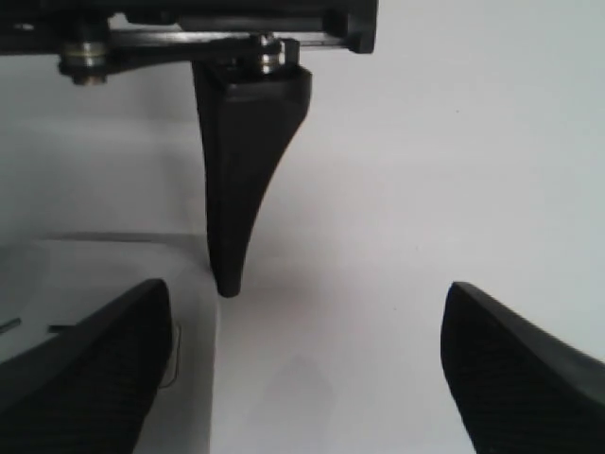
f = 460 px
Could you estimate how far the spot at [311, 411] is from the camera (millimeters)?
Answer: It's about 152 millimeters away.
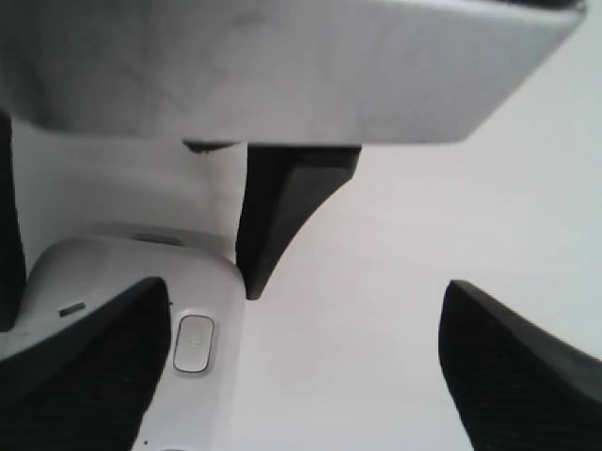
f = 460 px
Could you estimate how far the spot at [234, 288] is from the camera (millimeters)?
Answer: It's about 167 millimeters away.
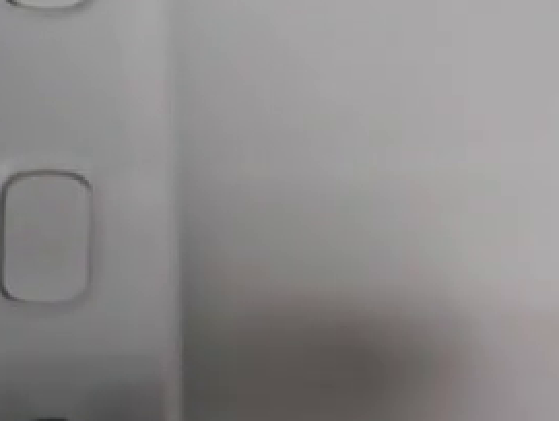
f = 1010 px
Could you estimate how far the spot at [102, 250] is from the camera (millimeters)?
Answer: It's about 132 millimeters away.
